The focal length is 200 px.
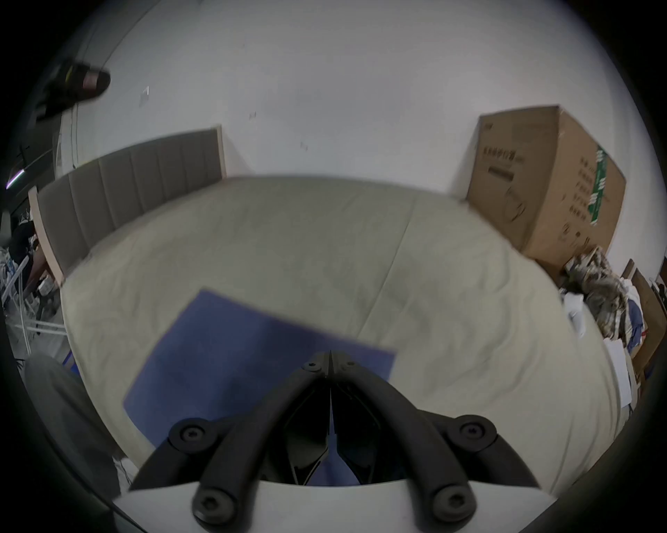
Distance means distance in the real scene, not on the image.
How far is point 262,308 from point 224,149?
53.03 inches

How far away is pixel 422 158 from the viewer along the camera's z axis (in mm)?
842

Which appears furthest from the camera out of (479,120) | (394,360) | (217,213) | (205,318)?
(479,120)

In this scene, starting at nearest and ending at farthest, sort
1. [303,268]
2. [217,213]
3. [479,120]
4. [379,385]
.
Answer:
[379,385], [303,268], [217,213], [479,120]

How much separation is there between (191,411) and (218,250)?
11.37 inches

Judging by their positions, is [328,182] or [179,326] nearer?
[179,326]

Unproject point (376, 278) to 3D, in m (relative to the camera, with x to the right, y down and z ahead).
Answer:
(0.064, 0.017, 0.288)

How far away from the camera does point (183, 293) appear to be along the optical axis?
240 millimetres

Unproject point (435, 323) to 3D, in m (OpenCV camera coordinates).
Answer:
(0.128, 0.070, 0.220)

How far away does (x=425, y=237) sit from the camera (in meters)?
0.41

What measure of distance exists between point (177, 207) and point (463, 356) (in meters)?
0.91

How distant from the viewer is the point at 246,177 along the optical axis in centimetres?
98.2

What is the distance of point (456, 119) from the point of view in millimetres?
663

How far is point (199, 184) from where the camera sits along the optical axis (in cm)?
90.0

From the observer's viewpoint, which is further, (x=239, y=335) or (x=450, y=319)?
(x=450, y=319)

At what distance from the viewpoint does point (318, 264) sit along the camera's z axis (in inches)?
12.20

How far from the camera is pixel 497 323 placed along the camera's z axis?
214 millimetres

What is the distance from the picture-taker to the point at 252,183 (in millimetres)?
817

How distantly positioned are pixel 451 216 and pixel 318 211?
43.6 centimetres

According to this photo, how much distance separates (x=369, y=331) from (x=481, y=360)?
14.5 cm

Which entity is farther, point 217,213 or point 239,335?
point 217,213

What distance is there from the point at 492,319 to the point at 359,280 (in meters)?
0.21

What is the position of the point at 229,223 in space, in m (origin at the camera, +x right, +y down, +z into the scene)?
(-0.256, -0.107, 0.434)
